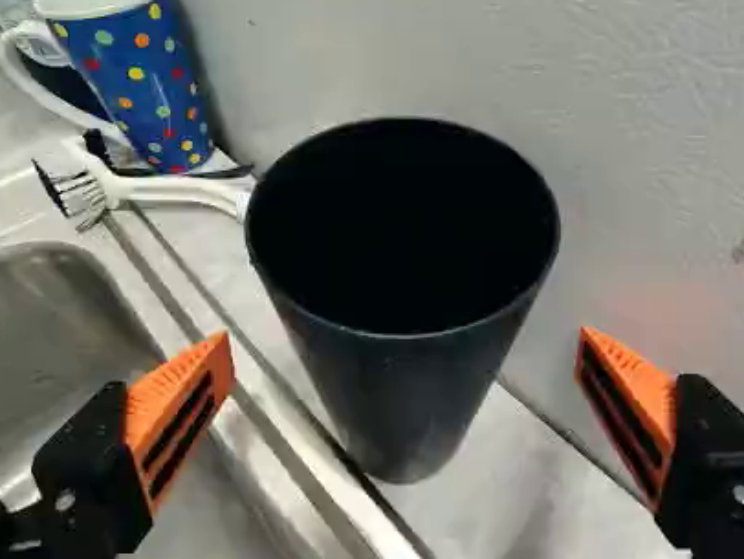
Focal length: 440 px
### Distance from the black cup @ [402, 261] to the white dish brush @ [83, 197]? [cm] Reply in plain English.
Measured in 3D, the distance from the white dish brush @ [83, 197] to the black cup @ [402, 261] is 28.1 cm.

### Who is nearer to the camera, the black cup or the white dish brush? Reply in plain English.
Of the black cup and the white dish brush, the camera is closer to the black cup.

